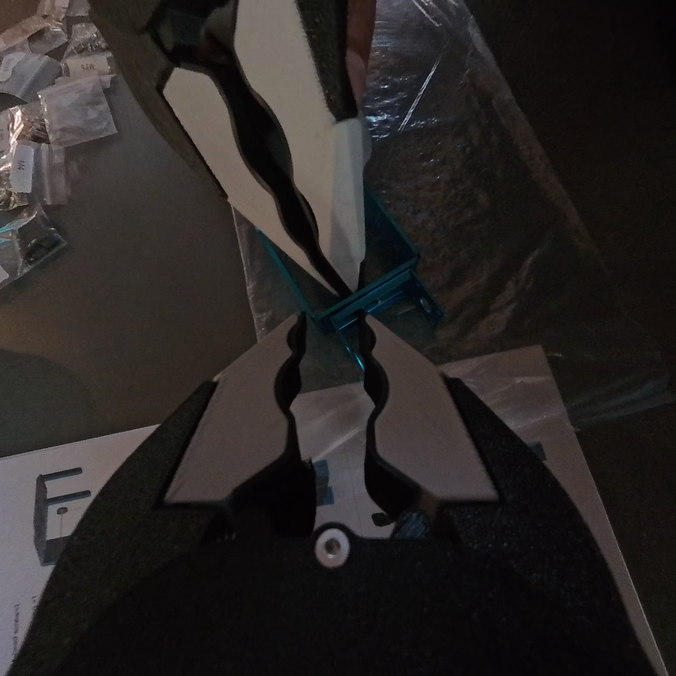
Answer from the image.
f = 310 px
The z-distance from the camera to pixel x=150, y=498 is 2.4 inches.
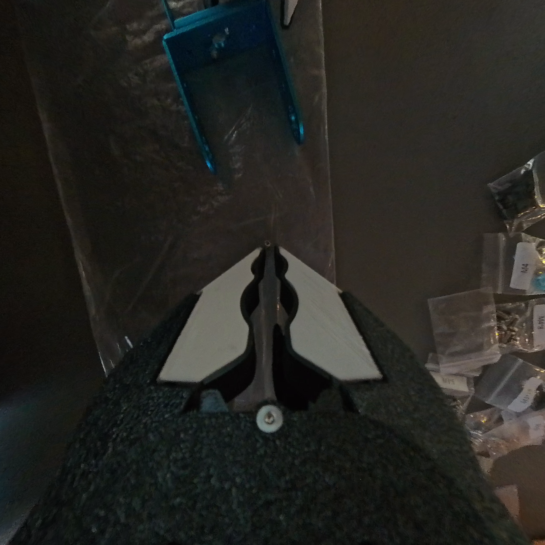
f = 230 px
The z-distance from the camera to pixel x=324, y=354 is 2.8 inches.
